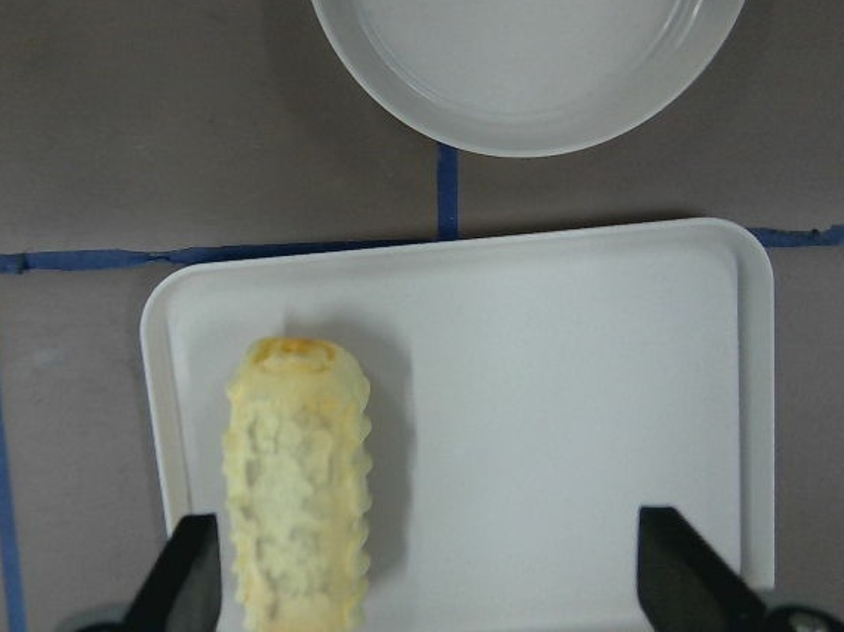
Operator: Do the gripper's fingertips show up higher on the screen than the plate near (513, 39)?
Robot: No.
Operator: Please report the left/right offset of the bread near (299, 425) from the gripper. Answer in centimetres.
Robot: My estimate is 4.1 centimetres left.
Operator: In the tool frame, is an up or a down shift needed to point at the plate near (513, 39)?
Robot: The gripper should go up.
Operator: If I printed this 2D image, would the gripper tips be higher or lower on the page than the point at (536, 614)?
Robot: In the 2D image, the gripper tips appear higher than the point at (536, 614).
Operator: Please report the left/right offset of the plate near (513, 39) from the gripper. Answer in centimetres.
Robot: My estimate is 4.5 centimetres right.
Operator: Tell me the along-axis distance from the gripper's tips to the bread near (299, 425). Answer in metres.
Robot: Approx. 0.106 metres.
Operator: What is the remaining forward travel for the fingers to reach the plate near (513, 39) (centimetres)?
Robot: About 14.0 centimetres.
